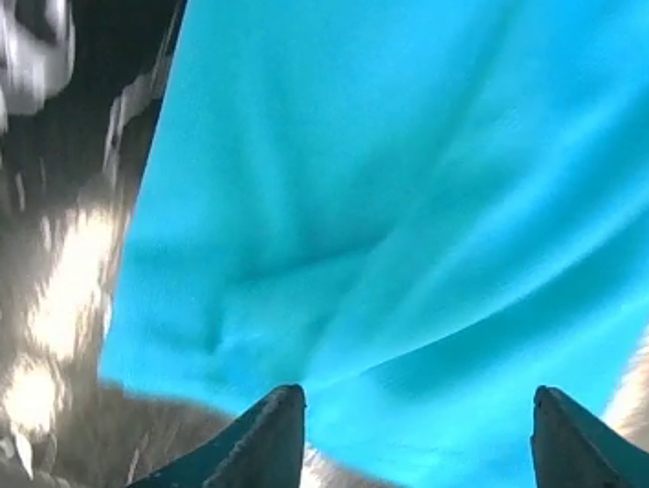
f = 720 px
1. What depth would a depth sensor at the camera report for the point at (316, 133) (centimetres)?
about 23.5 centimetres
2. How far is the point at (395, 443) from me, looking through this camera (centimetres)?
about 24.2 centimetres
3. What is the direct line distance between the point at (395, 443) and the point at (305, 358) (centimetres)?
about 4.2 centimetres
